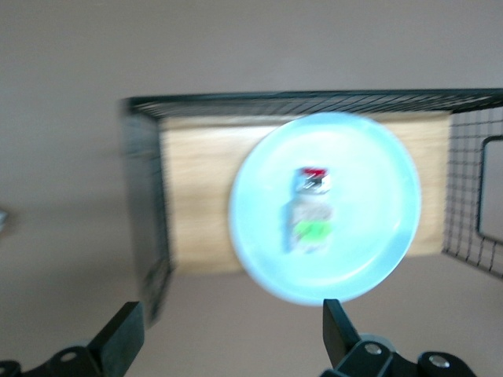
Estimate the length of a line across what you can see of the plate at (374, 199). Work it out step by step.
Actual size ≈ 19.8 cm
Edge pixels: (229, 223), (420, 193)
Size in pixels = √((420 − 229)² + (223 − 193)²) = 193 px
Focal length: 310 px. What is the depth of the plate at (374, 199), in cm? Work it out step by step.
Depth = focal length × actual size / size in pixels = 310 × 19.8 / 193 = 31.8 cm
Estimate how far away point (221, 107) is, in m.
0.287
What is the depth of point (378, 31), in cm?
44.7
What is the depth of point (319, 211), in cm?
29.9
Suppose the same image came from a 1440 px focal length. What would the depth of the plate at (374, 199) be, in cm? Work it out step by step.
Depth = focal length × actual size / size in pixels = 1440 × 19.8 / 193 = 147.7 cm
